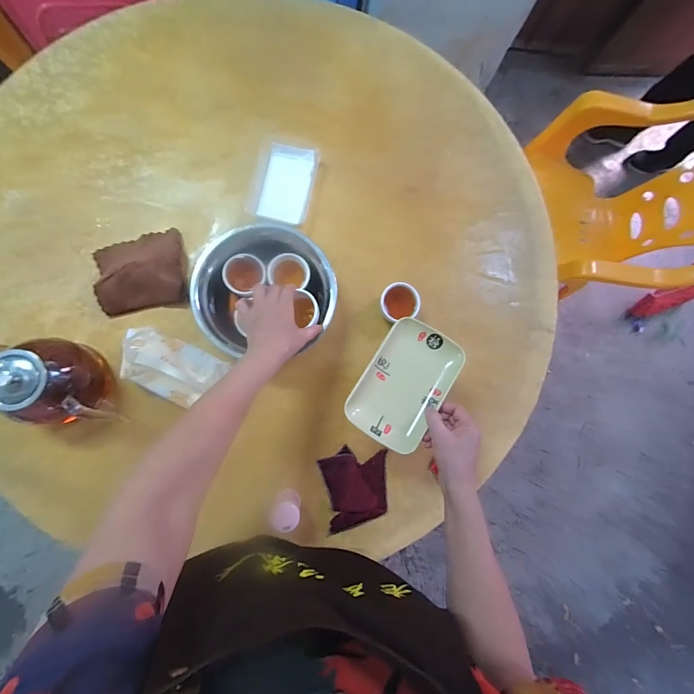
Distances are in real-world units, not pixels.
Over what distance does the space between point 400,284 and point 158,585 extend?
0.53 m

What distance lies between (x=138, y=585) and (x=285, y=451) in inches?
16.29

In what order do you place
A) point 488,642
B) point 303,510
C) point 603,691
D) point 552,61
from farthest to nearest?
point 552,61, point 603,691, point 303,510, point 488,642

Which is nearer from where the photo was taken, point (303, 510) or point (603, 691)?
point (303, 510)

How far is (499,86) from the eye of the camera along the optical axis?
5.511 ft

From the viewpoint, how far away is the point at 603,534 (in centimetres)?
136.3

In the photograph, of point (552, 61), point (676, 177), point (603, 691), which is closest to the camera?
point (676, 177)

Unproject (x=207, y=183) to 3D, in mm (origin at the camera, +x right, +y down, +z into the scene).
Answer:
(-264, -309, 652)

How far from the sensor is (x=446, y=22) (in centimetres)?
114.5

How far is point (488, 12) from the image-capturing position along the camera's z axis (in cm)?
112.4

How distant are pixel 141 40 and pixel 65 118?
0.714 ft

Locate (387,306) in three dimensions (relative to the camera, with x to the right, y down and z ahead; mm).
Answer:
(71, -71, 611)

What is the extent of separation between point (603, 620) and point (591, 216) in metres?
1.54

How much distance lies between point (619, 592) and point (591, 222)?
1.42 meters

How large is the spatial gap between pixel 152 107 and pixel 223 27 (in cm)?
24.5

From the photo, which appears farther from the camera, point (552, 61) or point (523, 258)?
point (552, 61)

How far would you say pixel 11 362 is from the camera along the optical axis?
49.1cm

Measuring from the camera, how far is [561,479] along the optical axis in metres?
1.39

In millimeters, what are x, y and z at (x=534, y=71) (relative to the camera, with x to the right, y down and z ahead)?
(873, -1282, 1609)

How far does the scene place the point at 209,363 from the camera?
0.58 m

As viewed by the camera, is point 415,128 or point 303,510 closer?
point 303,510

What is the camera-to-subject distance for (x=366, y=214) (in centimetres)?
69.0

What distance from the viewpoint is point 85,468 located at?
0.60m
